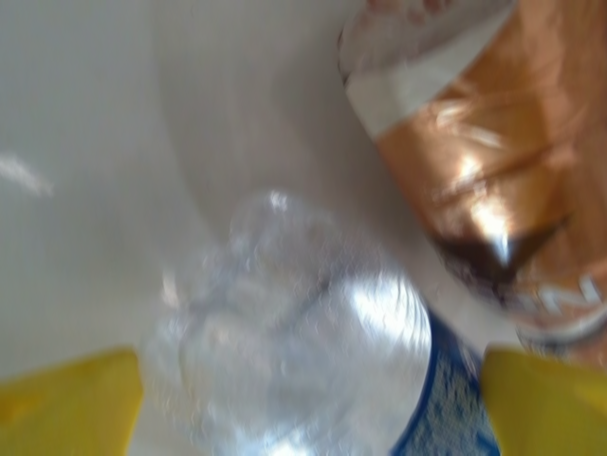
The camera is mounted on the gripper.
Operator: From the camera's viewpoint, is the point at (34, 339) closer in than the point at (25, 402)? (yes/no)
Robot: no
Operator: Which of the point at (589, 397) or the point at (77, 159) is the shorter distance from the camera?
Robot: the point at (589, 397)
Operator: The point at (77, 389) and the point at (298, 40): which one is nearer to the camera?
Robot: the point at (77, 389)
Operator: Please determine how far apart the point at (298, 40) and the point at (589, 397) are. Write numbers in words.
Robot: one hundred six millimetres
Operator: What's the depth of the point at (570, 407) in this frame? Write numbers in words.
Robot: sixty-three millimetres
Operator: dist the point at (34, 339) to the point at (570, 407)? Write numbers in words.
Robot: one hundred thirty-five millimetres
